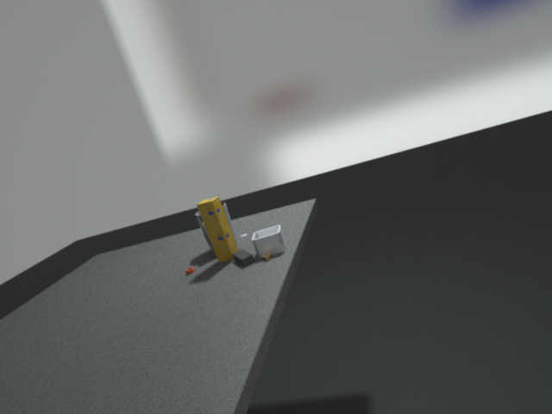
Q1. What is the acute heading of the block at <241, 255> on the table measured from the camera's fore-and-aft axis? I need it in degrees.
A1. 21°

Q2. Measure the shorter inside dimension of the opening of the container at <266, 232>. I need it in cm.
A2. 5.4 cm

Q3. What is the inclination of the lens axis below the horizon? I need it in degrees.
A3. 14°

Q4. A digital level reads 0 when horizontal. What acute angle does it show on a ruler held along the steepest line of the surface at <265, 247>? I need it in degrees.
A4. 90°

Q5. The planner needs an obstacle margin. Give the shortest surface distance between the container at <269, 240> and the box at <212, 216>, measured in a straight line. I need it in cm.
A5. 5.9 cm

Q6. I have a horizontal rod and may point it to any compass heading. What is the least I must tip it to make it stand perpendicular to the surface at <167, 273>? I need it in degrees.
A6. 90°

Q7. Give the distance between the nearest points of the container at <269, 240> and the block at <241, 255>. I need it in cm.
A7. 1.5 cm

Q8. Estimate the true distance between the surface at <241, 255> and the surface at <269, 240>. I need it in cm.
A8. 7.9 cm

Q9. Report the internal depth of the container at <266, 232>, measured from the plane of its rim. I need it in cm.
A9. 4.3 cm

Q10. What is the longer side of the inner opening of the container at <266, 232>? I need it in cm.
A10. 6.1 cm

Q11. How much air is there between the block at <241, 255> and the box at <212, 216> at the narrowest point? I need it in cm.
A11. 1.0 cm

